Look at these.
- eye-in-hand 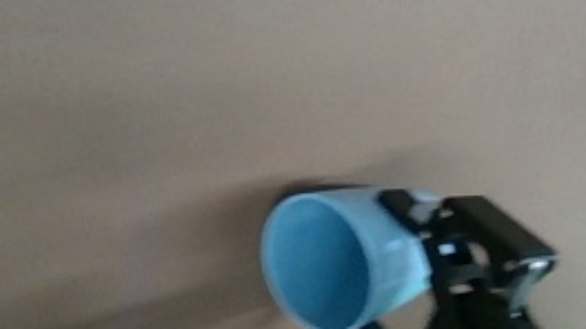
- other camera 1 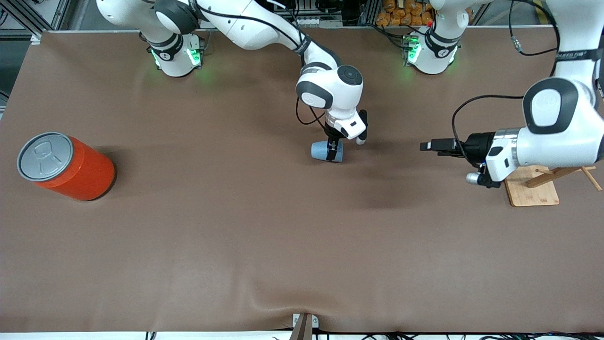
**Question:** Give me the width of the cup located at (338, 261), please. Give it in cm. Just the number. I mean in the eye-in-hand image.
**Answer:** 8.3

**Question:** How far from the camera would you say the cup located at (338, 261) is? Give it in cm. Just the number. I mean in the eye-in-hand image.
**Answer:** 49.0

